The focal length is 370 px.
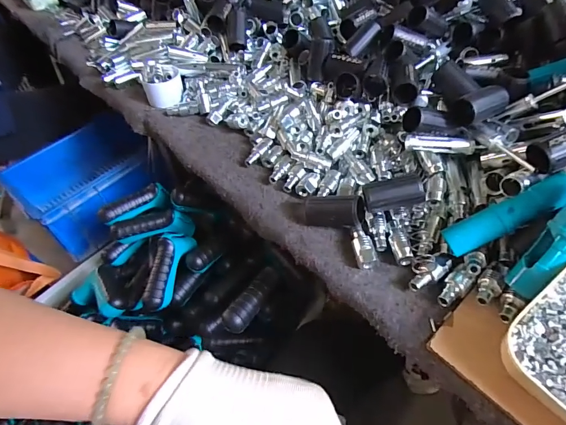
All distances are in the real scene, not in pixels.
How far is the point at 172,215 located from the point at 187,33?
0.33 metres

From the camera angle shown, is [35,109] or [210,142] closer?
[210,142]

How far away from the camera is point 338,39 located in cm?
58.8

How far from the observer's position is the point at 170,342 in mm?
699

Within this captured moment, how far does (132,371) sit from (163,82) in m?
0.50

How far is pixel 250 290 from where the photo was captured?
0.52m

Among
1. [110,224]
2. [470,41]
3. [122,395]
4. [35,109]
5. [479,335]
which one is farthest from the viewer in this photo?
[35,109]

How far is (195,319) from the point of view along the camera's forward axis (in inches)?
24.07

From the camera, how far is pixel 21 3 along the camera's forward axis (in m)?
0.99

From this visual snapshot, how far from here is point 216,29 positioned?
0.62 meters

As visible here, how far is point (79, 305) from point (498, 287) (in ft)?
2.05

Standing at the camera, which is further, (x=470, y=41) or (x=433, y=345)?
(x=470, y=41)

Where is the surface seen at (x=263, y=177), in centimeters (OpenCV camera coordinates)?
(-2.7, -4.9, 49.7)

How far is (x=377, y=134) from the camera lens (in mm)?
474

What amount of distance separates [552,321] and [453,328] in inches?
3.07

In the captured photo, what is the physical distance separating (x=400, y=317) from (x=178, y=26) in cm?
62.1

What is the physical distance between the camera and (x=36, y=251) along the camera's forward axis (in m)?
1.27

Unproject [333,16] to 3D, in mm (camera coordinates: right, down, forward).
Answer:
(91, -356, 647)

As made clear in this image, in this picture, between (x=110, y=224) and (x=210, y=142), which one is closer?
(x=210, y=142)

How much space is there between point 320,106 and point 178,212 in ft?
0.96

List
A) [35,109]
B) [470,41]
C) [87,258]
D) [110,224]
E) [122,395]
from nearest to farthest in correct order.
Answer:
[122,395]
[470,41]
[110,224]
[87,258]
[35,109]

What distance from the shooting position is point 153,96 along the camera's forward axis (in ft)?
1.98

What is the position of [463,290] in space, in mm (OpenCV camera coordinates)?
(175, 75, 364)
